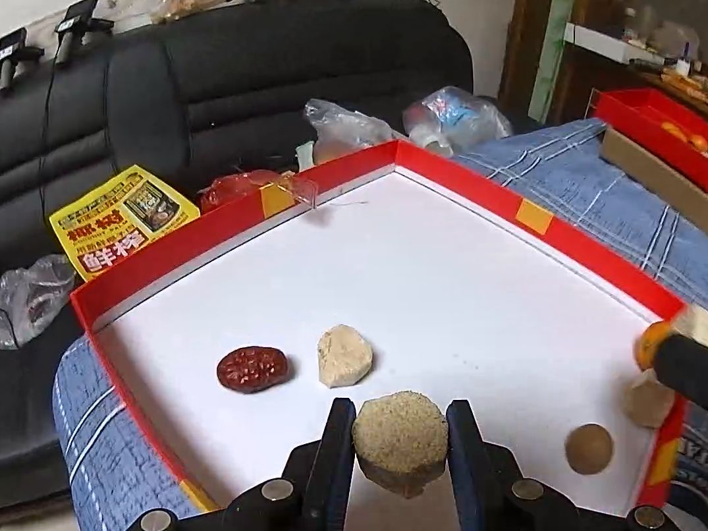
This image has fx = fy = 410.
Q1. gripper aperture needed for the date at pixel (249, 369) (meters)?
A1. 0.019 meters

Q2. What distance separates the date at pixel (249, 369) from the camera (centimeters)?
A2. 15.8 centimeters

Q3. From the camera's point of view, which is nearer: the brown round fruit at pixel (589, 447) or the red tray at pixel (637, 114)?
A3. the brown round fruit

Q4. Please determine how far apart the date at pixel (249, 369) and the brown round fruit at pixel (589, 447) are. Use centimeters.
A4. 14.8 centimeters

